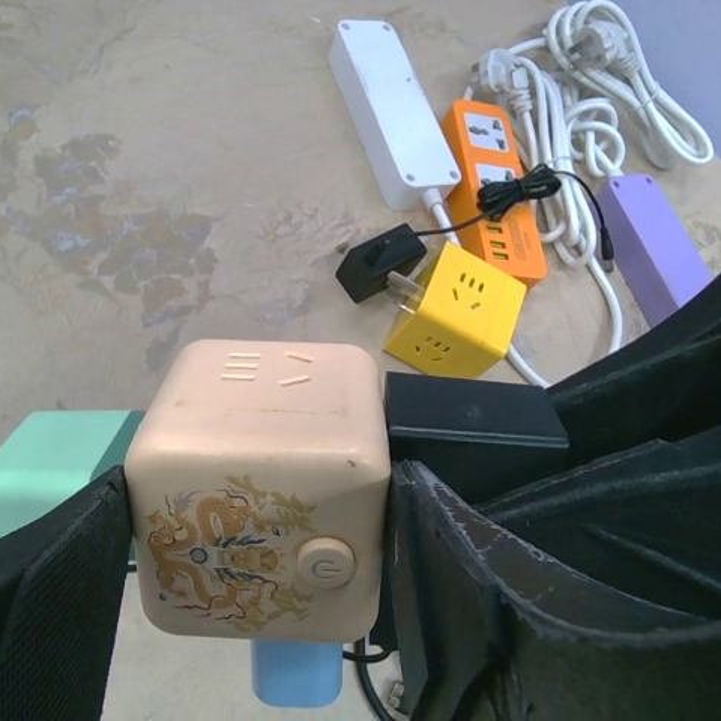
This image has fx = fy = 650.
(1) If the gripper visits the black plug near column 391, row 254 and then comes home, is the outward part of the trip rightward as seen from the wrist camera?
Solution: Yes
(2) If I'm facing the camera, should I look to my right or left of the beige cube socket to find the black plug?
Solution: Left
